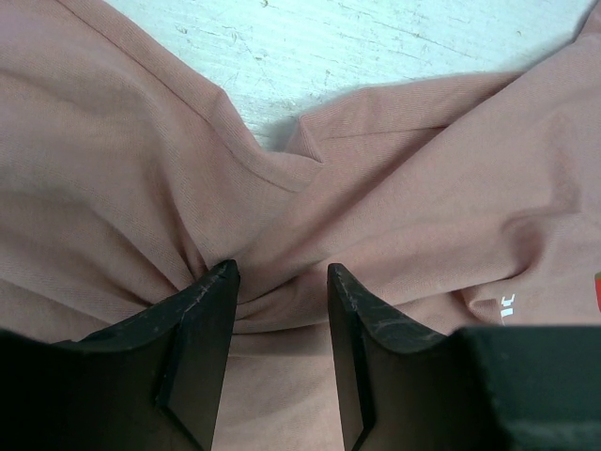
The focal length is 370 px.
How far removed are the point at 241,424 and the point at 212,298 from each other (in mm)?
79

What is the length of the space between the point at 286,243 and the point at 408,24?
11.5 centimetres

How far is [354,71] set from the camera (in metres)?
0.161

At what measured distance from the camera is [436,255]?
0.582 feet

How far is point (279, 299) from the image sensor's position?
0.155 meters

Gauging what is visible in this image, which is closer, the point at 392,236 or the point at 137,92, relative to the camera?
the point at 137,92

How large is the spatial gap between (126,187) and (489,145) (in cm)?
16.6

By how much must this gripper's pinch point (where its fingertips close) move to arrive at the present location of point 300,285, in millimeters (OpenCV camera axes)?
(8, 7, 6)

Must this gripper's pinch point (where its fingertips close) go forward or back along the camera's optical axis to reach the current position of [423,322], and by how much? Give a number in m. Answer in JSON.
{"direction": "forward", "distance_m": 0.035}

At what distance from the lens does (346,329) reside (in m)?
0.100

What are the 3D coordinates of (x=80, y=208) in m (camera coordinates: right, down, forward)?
(-0.074, -0.007, 0.127)

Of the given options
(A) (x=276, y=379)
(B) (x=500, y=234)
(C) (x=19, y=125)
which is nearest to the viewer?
(C) (x=19, y=125)

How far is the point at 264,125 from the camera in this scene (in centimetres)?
15.1

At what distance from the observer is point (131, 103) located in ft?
0.413

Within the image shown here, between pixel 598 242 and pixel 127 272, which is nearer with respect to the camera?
pixel 127 272

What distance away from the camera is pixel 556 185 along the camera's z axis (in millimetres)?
199

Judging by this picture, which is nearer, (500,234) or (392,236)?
(392,236)

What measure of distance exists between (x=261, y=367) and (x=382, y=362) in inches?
4.30

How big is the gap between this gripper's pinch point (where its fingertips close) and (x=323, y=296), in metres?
0.023

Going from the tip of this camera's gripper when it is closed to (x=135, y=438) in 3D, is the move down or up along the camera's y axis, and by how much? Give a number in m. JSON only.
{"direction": "down", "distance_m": 0.023}

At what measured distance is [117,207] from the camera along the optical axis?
128 millimetres

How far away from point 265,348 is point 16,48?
0.136 metres

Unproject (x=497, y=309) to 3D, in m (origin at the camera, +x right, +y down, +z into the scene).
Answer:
(0.106, 0.042, 0.191)

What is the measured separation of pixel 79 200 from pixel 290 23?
0.348 feet

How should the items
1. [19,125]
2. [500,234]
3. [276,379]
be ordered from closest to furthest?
1. [19,125]
2. [276,379]
3. [500,234]

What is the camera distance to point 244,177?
0.459ft

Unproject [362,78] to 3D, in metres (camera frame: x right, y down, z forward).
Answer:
(0.031, -0.067, 0.163)
